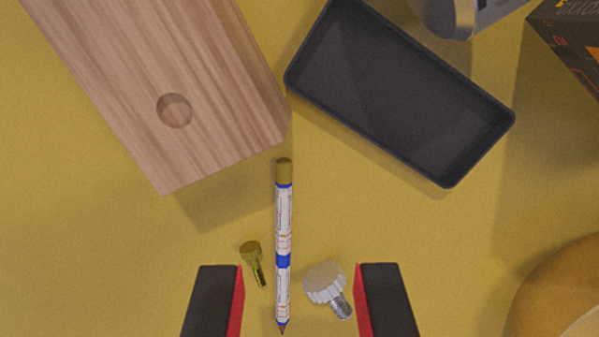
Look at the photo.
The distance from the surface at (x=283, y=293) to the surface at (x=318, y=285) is 3.5 centimetres.
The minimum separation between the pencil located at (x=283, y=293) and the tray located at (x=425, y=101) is 3.7 centimetres.
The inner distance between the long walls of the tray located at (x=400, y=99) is 5.1 centimetres.
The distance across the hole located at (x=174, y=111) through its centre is 1.6 centimetres.
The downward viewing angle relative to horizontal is 66 degrees.
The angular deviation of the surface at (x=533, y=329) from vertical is 4 degrees.
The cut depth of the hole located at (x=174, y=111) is 0.5 centimetres.
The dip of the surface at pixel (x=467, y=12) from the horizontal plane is 59 degrees.
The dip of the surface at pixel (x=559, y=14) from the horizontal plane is 90 degrees.
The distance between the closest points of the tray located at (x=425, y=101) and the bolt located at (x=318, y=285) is 8.0 centimetres.
